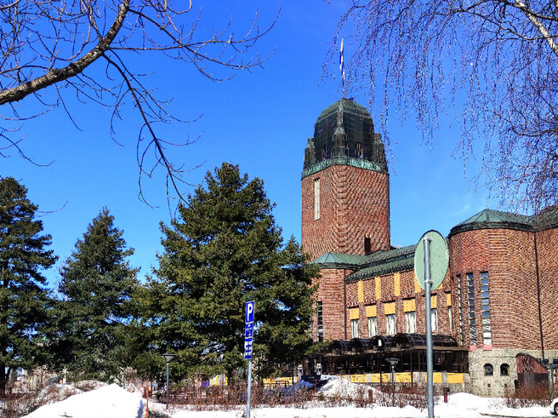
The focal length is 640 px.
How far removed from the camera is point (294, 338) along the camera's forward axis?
3265 centimetres

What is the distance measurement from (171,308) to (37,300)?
50.2 ft

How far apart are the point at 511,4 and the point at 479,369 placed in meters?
46.2

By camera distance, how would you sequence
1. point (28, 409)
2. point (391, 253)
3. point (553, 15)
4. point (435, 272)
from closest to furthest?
1. point (435, 272)
2. point (553, 15)
3. point (28, 409)
4. point (391, 253)

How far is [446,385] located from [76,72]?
48.7 m

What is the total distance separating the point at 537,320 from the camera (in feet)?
172

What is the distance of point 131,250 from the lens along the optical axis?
52734 millimetres

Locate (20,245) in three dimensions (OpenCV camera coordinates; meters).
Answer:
(-17.72, 2.59, 44.21)

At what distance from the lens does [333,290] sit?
2654 inches

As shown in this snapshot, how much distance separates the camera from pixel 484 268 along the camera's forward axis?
5150 centimetres

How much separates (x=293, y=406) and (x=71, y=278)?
2826 centimetres

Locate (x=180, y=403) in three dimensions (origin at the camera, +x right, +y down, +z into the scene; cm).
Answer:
(-436, 865, 2782)

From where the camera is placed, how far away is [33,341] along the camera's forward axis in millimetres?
44013

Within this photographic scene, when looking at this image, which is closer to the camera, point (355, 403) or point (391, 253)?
point (355, 403)

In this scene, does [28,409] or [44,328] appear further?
[44,328]

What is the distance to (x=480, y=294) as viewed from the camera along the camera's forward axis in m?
51.6

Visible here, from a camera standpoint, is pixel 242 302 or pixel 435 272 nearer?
pixel 435 272

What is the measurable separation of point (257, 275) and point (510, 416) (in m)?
13.9

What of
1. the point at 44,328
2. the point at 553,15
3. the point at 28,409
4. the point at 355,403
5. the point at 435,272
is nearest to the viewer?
the point at 435,272

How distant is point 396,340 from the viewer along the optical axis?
51155 mm

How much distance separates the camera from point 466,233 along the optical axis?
52738 mm

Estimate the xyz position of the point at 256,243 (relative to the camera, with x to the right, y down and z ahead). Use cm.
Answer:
(-116, 179, 3280)

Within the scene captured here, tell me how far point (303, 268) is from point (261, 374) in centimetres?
621
